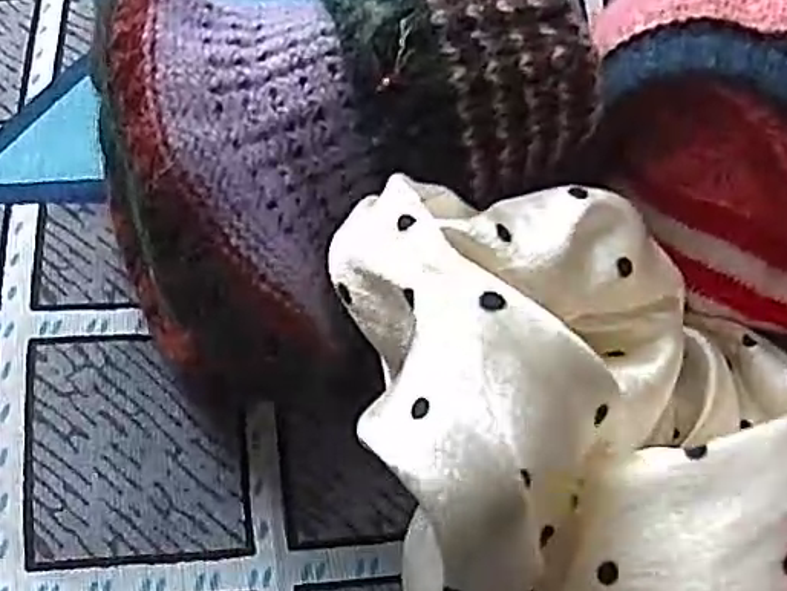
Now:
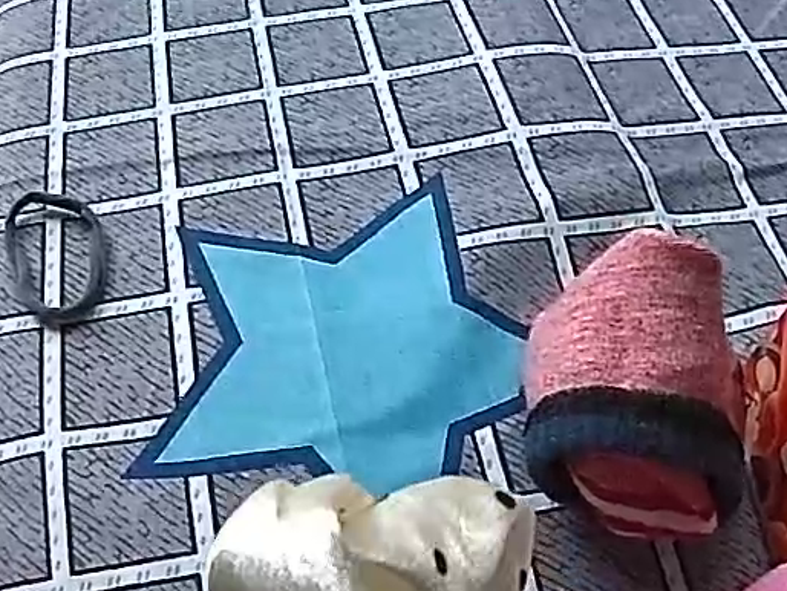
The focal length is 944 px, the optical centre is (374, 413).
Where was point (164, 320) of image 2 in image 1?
[29, 9]
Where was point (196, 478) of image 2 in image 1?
[23, 206]
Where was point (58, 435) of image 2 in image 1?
out of view
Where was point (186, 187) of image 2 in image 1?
out of view
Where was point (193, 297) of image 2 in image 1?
out of view
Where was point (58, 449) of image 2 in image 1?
out of view
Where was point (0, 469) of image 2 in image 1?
out of view
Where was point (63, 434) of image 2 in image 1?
out of view
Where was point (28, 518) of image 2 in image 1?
out of view
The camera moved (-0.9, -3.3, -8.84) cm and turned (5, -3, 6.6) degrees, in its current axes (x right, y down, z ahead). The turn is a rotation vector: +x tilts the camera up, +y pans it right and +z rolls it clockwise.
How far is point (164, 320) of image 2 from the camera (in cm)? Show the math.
In image 1: (29, 9)
Lens distortion: too large to triangulate
Depth ≈ 27.4 cm
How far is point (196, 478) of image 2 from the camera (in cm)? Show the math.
In image 1: (23, 206)
Lens distortion: too large to triangulate
Depth ≈ 24.9 cm
